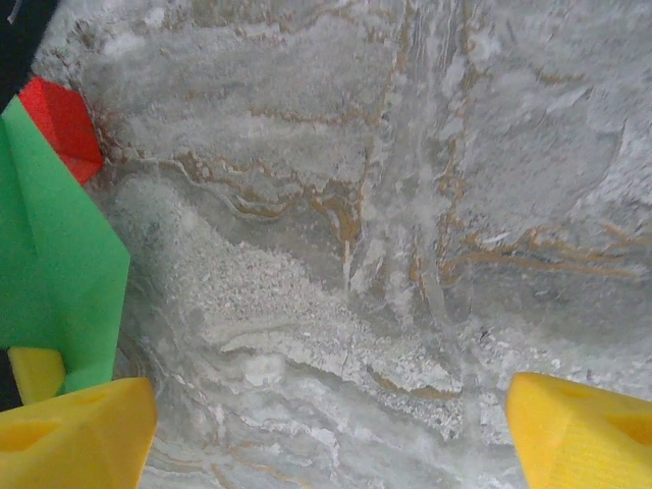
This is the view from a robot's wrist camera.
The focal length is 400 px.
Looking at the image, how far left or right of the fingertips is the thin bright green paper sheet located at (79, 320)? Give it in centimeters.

The left/right displacement of the thin bright green paper sheet relative to the tool tip is 13.2 cm left.

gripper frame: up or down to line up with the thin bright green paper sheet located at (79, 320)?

In the gripper's own frame, the vertical direction toward the thin bright green paper sheet located at (79, 320) is down.

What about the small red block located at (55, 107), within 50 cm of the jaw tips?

yes

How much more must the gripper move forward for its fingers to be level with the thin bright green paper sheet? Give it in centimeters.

Moving straight along its axis, the tool tip reaches the level of the thin bright green paper sheet after 10.4 cm.

